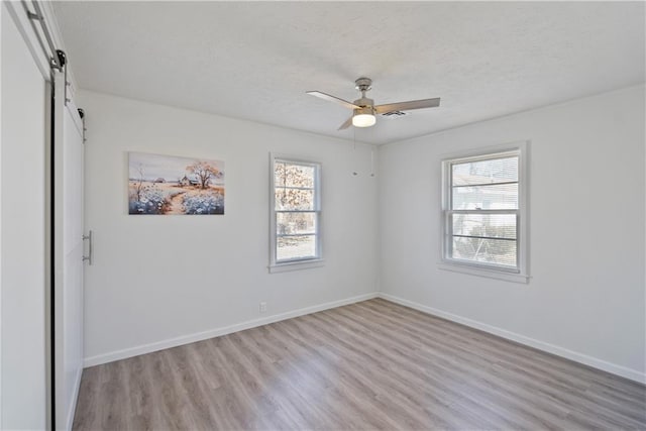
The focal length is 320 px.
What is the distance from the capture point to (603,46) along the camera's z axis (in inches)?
82.2

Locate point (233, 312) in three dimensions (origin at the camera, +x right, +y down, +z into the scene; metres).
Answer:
(-1.07, 1.17, 3.79)

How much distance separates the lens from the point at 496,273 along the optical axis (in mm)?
3723

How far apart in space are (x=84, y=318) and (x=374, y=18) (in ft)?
11.2

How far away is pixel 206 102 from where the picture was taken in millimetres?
3195

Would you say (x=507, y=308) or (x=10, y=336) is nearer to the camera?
(x=10, y=336)

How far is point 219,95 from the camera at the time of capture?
2996mm

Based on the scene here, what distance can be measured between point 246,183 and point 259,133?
2.15 feet

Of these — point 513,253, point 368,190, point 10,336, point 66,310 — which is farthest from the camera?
point 368,190

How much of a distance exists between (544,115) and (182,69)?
3.52 metres

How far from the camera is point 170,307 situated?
336 centimetres

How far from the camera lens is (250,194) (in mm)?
3896

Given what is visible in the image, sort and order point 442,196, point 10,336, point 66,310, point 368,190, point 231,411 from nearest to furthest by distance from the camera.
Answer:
point 10,336 → point 66,310 → point 231,411 → point 442,196 → point 368,190

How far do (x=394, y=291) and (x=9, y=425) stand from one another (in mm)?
4505

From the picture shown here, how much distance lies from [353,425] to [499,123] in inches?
136

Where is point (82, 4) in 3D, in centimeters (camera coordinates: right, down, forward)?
(-130, -114, 171)

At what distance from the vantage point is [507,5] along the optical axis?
168cm

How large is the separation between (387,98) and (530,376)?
9.28ft

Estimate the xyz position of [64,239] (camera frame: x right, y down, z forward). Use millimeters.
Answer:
(-1469, 137, 1789)

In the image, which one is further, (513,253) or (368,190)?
(368,190)

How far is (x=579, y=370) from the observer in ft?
9.52

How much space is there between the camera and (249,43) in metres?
2.08
